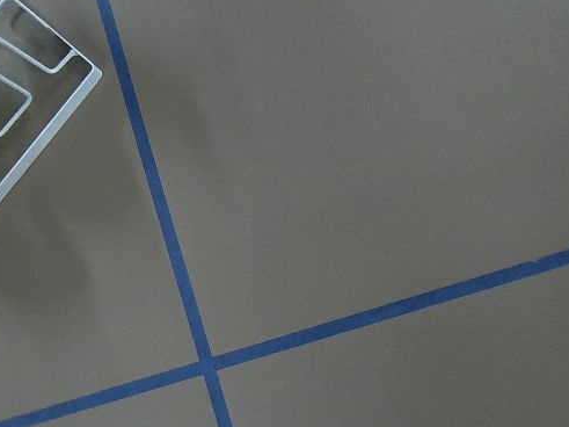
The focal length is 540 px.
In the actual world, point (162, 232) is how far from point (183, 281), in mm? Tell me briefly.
About 40 mm, straight-line.
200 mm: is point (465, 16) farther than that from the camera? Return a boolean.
True
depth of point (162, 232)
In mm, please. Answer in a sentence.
That's 404 mm.
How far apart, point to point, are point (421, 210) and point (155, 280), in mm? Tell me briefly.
Best guess: 200 mm.
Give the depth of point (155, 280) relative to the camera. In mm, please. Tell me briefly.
Estimated at 400 mm.
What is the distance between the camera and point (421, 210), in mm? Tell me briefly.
381 mm.
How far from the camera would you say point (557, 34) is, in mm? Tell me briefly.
384 mm, roughly.
